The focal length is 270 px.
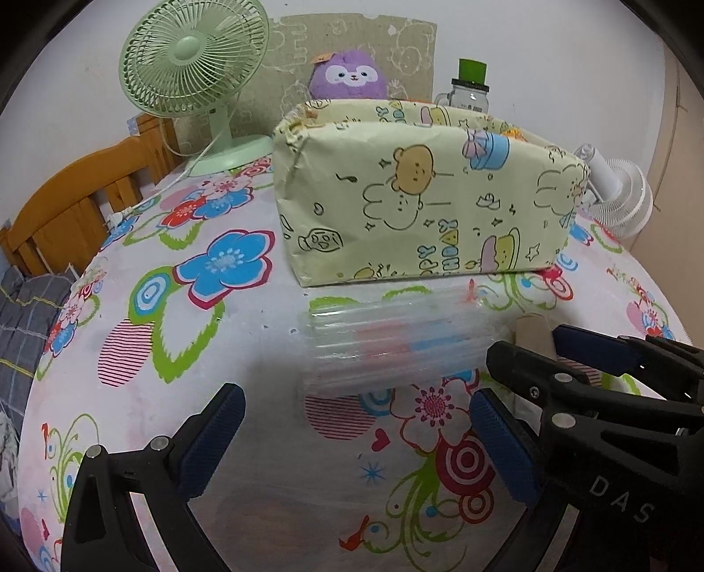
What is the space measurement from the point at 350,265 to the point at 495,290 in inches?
3.90

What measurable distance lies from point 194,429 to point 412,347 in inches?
4.26

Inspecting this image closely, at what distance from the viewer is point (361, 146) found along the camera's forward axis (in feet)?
0.335

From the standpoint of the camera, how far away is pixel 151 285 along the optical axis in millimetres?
176

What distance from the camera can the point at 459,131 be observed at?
10.3 centimetres

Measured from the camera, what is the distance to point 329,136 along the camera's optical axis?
9.8 cm

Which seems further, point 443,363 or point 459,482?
point 443,363

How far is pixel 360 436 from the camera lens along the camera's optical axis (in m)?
0.104

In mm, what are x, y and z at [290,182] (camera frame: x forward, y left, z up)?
(115, 28, 47)

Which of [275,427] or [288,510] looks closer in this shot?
[288,510]

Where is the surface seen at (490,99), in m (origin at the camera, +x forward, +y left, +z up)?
(0.471, -0.323, 0.453)

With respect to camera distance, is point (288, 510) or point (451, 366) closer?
point (288, 510)

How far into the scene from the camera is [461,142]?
0.105 meters

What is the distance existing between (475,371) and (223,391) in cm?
11.9

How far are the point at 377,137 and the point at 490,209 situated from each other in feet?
0.247

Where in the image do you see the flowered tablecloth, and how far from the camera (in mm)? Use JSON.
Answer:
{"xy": [132, 353], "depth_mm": 131}

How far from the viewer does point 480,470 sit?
0.291 feet

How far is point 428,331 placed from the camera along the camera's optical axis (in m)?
0.144
